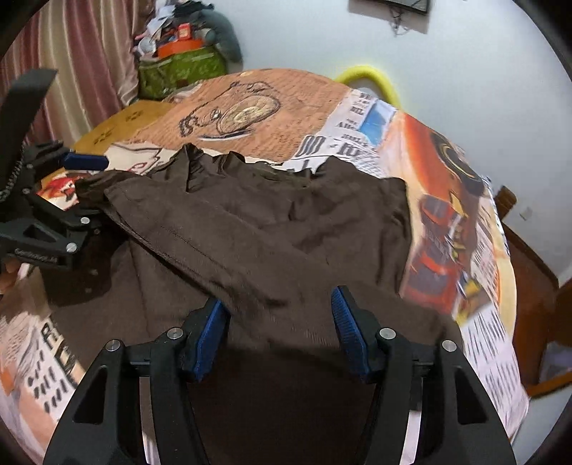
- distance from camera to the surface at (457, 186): 28cm
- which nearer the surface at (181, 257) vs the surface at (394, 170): the surface at (181, 257)
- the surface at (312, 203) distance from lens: 18cm
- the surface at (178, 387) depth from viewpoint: 5cm
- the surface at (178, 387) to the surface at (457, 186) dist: 43cm
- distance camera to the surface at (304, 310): 11cm
